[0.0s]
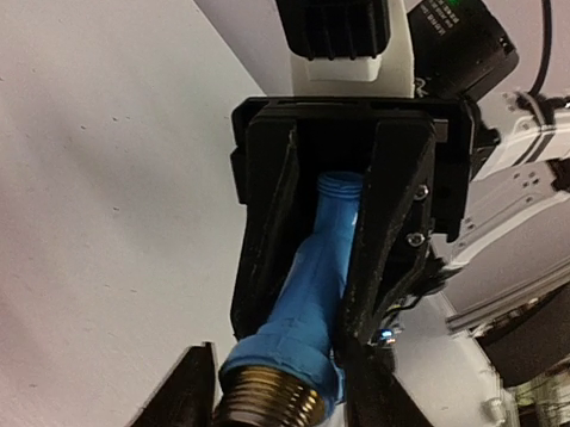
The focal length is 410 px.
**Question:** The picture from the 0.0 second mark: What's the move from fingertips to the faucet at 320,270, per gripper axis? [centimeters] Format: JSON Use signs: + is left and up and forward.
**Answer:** {"left_cm": -0.9, "up_cm": 1.2, "forward_cm": 2.2}

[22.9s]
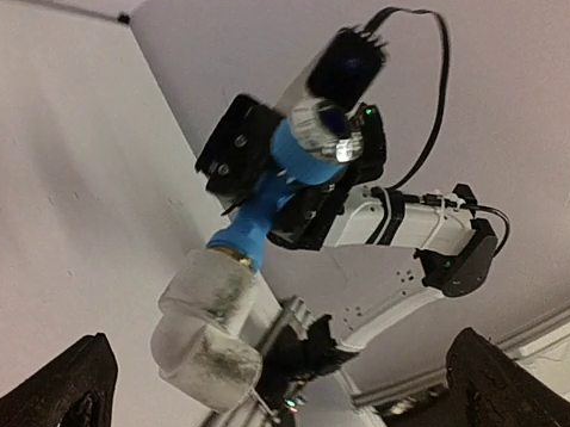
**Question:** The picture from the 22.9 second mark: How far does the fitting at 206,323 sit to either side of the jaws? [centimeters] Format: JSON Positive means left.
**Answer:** {"left_cm": 3.1}

